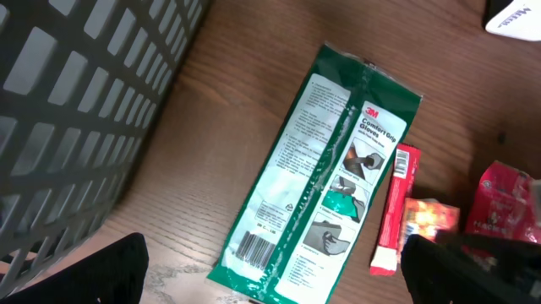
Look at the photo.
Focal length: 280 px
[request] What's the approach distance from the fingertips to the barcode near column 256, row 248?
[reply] 15.4 centimeters
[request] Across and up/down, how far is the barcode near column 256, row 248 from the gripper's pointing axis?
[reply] 1.7 centimeters to the left and 15.6 centimeters down
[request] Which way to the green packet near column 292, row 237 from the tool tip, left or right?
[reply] right
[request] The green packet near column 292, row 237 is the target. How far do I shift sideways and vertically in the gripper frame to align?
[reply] 2.2 centimeters to the right and 14.7 centimeters down
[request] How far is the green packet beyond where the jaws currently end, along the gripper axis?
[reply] 16.2 centimeters
